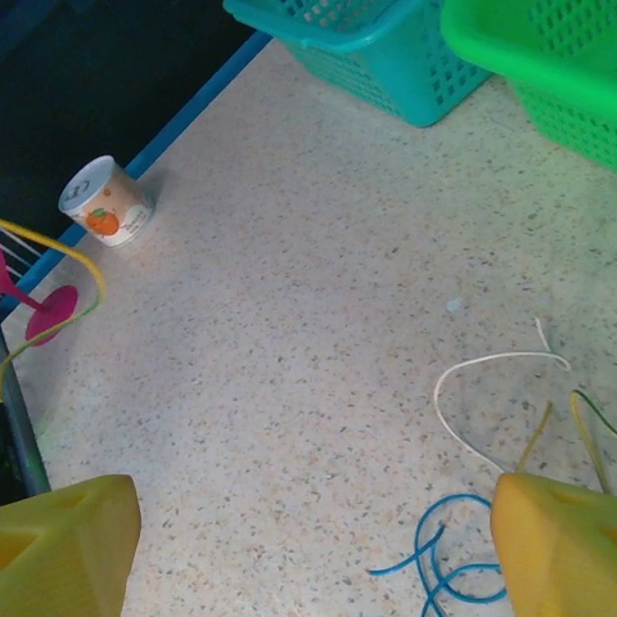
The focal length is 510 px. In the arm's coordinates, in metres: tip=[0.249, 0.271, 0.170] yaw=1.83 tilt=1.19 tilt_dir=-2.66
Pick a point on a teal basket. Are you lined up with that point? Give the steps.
Teal basket: at (379, 50)
Where the gripper would land if lowered vertically: (500, 613)
Gap right in the picture ~ 0.016 m (measured in the arm's xy plane; from this camera angle, the point appears left of the landing spot)
Gap up in the picture ~ 0.284 m
Picture right, in the arm's axes = (cos(yaw), sin(yaw)) = (cos(1.83), sin(1.83)) = (-0.256, 0.967)
Picture up, in the arm's axes = (-sin(yaw), cos(yaw)) = (-0.967, -0.256)
Move = gap right * picture right + gap up * picture up = 0.016 * (-0.256, 0.967) + 0.284 * (-0.967, -0.256) = (-0.279, -0.057) m
Target = tip + move = (0.249, 0.271) + (-0.279, -0.057) = (-0.030, 0.214) m
Distance to move = sqrt((-0.279)**2 + (-0.057)**2) = 0.285 m
Lined up (within 0.02 m)? 0.285 >= 0.02, so no
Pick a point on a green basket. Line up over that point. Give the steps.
Green basket: at (611, 118)
Where the gripper would land if lowered vertically: (500, 613)
Gap right in the picture ~ 0.096 m
Gap up in the picture ~ 0.145 m
Picture right, in the arm's axes = (cos(yaw), sin(yaw)) = (cos(1.83), sin(1.83)) = (-0.256, 0.967)
Picture up, in the arm's axes = (-sin(yaw), cos(yaw)) = (-0.967, -0.256)
Move = gap right * picture right + gap up * picture up = 0.096 * (-0.256, 0.967) + 0.145 * (-0.967, -0.256) = (-0.165, 0.056) m
Target = tip + move = (0.249, 0.271) + (-0.165, 0.056) = (0.084, 0.327) m
Distance to move = sqrt((-0.165)**2 + 0.056**2) = 0.174 m
Lined up to begin with (within 0.02 m)? 0.174 >= 0.02, so no
